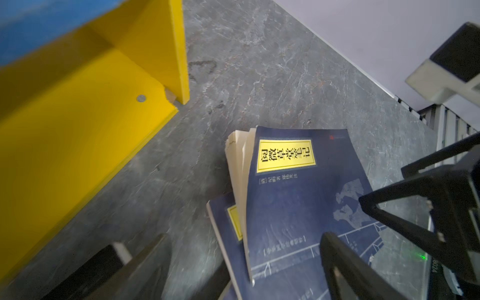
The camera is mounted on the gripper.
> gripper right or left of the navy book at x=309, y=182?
left
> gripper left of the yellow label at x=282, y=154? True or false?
true
